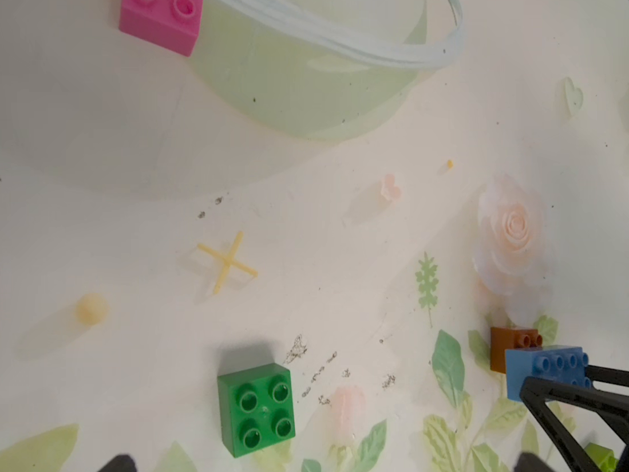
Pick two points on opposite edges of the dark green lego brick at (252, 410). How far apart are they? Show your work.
Actual span: about 3.4 cm
Endpoints: (220, 415), (292, 404)
Apparent span = sqrt((292 - 220)^2 + (415 - 404)^2) = 73 px
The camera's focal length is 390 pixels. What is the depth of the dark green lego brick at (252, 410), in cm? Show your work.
Depth = focal length * actual span / apparent span = 390 * 3.4 / 73 = 18.2 cm
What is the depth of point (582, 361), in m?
0.275
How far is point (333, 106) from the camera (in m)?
0.234
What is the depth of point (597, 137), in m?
0.403
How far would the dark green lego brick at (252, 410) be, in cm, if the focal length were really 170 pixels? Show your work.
Depth = focal length * actual span / apparent span = 170 * 3.4 / 73 = 7.9 cm
